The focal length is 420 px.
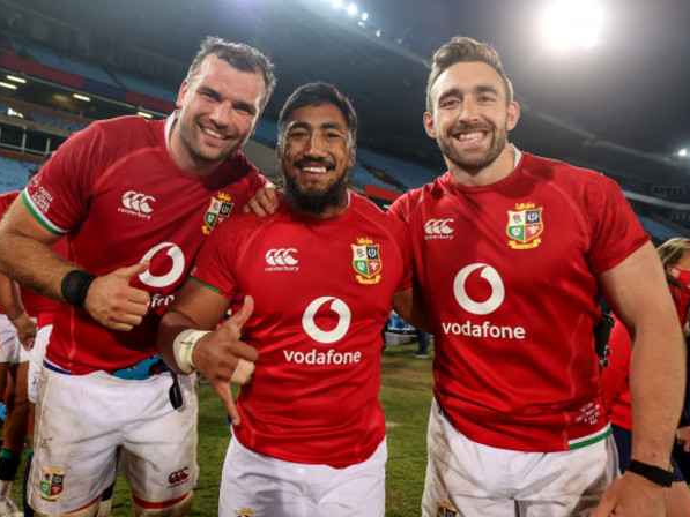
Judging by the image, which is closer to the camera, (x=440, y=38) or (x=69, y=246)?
(x=69, y=246)

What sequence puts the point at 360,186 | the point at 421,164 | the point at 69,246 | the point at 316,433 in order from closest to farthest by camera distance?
1. the point at 316,433
2. the point at 69,246
3. the point at 360,186
4. the point at 421,164

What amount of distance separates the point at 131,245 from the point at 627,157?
113ft

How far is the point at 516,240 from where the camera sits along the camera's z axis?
1.72m

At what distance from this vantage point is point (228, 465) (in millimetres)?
1764

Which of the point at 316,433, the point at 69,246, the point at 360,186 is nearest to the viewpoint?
the point at 316,433

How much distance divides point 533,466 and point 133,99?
66.4ft

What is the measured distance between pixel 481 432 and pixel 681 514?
1.34m

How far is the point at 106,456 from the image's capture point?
201 cm

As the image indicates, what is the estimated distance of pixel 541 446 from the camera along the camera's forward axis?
5.33ft

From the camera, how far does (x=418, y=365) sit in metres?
9.13

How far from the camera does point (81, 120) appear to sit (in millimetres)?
17104

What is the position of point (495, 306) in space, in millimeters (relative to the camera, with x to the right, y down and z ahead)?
(601, 193, 1700)

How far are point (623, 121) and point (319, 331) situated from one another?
99.2 ft

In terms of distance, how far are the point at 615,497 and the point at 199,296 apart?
1.63 m

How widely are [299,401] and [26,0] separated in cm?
2368

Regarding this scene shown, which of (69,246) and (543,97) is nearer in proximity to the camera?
(69,246)

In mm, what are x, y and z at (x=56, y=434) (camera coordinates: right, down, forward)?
(-1355, 827, 1938)

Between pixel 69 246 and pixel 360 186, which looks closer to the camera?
pixel 69 246

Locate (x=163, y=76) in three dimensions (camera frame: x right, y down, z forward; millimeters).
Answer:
(-9298, -9310, 21301)

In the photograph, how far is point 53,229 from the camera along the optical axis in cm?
181

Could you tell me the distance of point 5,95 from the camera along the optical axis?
16.4 meters

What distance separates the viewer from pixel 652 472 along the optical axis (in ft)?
4.56
